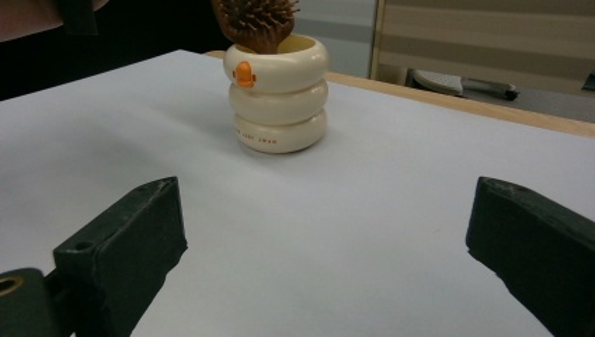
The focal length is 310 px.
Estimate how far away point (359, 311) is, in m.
0.179
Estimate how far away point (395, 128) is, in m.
0.356
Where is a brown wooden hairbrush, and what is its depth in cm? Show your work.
Location: (257, 21)
Edge pixels: (219, 26), (293, 26)
Apparent size = 293 - 219 = 74 px
Physical size ~ 7.3 cm
Distance from the camera = focal length * physical size / apparent size = 310 * 7.3 / 74 = 30.6 cm
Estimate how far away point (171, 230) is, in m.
0.080
